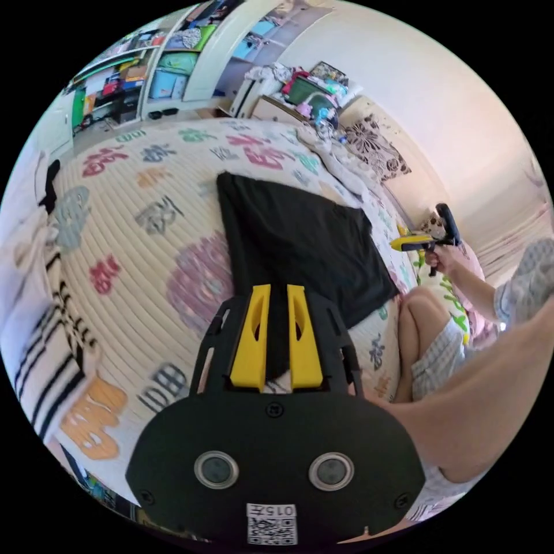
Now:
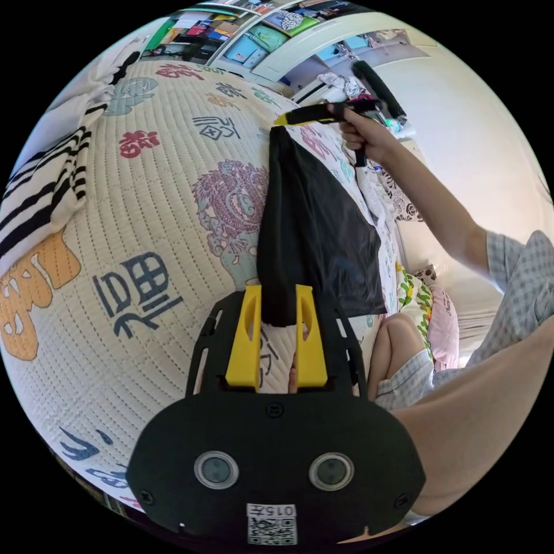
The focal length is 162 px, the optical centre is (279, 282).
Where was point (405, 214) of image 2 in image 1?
[388, 172]
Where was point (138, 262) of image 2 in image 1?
[159, 373]
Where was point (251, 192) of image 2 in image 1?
[214, 270]
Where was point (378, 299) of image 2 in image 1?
[387, 286]
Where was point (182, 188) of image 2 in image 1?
[158, 302]
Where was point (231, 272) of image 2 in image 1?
hidden
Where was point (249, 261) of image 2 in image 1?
hidden
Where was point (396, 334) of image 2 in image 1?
[418, 313]
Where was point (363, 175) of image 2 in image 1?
[329, 158]
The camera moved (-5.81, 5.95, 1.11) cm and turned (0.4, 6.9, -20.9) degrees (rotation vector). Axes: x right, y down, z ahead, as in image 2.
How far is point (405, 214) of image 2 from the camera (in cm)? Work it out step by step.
Match in image 1: (388, 172)
Lens distortion: too large to triangulate
Estimated depth ≈ 105.8 cm
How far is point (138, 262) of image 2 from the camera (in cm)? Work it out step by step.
Match in image 1: (159, 373)
Lens distortion: too large to triangulate
Estimated depth ≈ 9.8 cm
